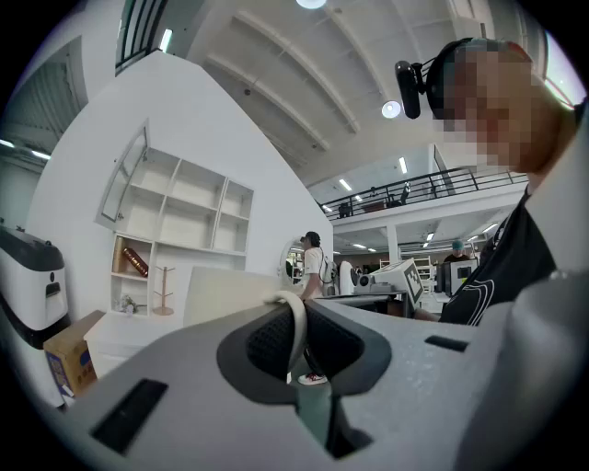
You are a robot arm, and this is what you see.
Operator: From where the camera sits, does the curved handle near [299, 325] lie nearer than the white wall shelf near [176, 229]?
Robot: yes
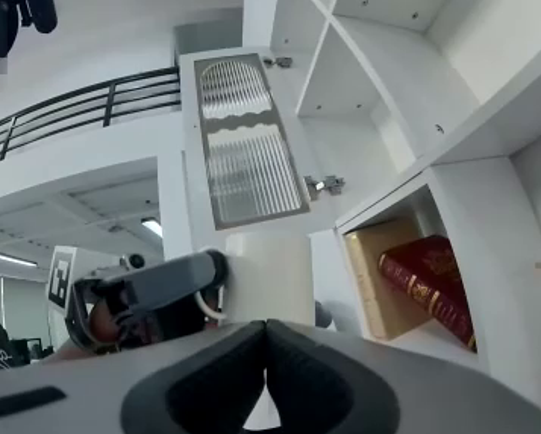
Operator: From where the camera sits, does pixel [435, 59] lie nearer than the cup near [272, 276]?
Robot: no
